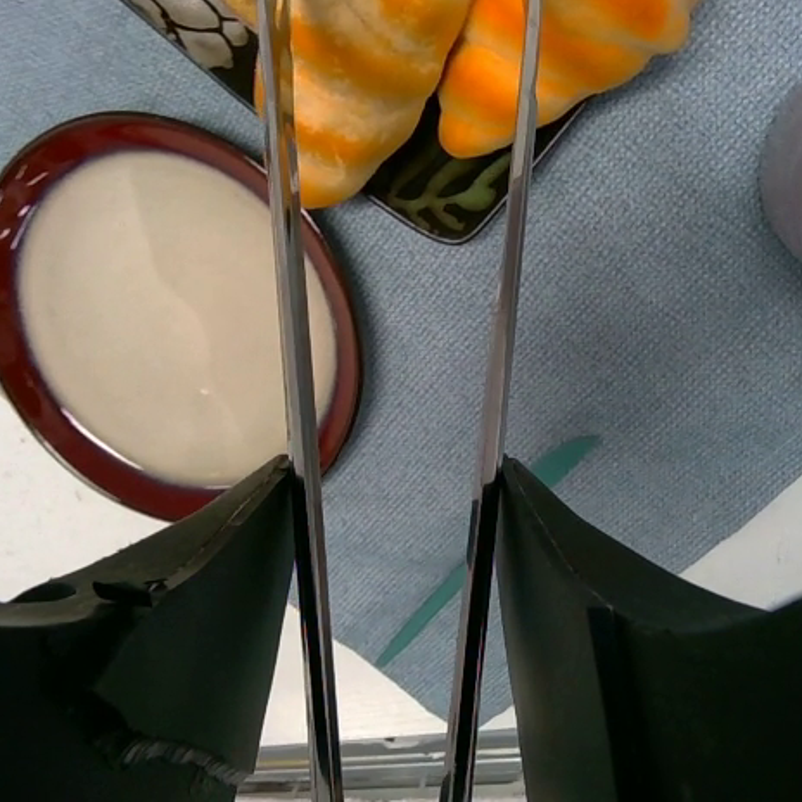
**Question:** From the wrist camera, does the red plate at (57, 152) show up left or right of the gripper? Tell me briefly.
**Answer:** Looks like left.

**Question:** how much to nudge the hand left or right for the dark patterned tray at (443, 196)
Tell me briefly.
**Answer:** 12 mm to the right, more or less.

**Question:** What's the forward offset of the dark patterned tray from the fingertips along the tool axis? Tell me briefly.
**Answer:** The dark patterned tray is 148 mm ahead.

